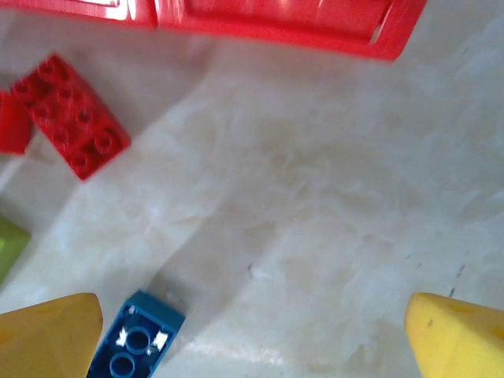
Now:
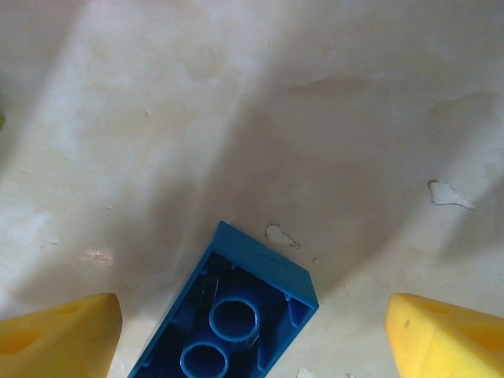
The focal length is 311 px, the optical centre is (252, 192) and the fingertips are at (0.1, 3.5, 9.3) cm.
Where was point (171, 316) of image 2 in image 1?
[105, 338]
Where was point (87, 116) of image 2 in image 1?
[73, 234]
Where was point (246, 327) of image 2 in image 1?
[144, 346]
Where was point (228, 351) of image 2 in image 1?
[135, 360]
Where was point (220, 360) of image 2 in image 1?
[131, 365]
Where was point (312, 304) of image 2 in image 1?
[176, 330]
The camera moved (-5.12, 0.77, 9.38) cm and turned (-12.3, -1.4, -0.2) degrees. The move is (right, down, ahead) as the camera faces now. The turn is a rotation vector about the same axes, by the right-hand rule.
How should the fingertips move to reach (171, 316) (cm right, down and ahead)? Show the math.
Same point in image 1: (105, 338)
Lens distortion: small
With the camera's turn undone = (105, 338) rotated by (12.3, 1.4, 0.2) degrees = (124, 261)
Disparity in y = 261 - 316 = -55 px
Pixels from centre = 261 - 192 = 69 px
Depth = (focal length * move down - pixels from centre * move ahead) / disparity = (311 * 0.77 - 69 * 9.38) / (-55) = (239.47 - 647.22) / (-55) = -407.75 / (-55) = 7.4 cm
Right of the camera = (x - centre x) * depth / focal length = (171 - 252) * 7.4 / 311 = -1.9 cm
Down from the camera = (y - centre y) * depth / focal length = (316 - 192) * 7.4 / 311 = 3.0 cm
From the fingertips = (right, down, depth) - fingertips = (-1.9, 3.0, 7.4) - (0.1, 3.5, 9.3) = (-2.0, -0.5, -1.9) cm
Between the fingers? maybe
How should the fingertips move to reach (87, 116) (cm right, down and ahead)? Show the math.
Same point in image 1: (73, 234)
Lens distortion: small
With the camera's turn undone = (73, 234) rotated by (12.3, 1.4, 0.2) degrees = (84, 166)
Disparity in y = 166 - 116 = 50 px
Pixels from centre = 166 - 192 = -26 px
Depth = (focal length * move down - pixels from centre * move ahead) / disparity = (311 * 0.77 - (-26) * 9.38) / 50 = (239.47 - (-243.88)) / 50 = 483.35 / 50 = 9.7 cm
Right of the camera = (x - centre x) * depth / focal length = (87 - 252) * 9.7 / 311 = -5.1 cm
Down from the camera = (y - centre y) * depth / focal length = (116 - 192) * 9.7 / 311 = -2.4 cm
From the fingertips = (right, down, depth) - fingertips = (-5.1, -2.4, 9.7) - (0.1, 3.5, 9.3) = (-5.2, -5.9, 0.4) cm
Between the fingers? no
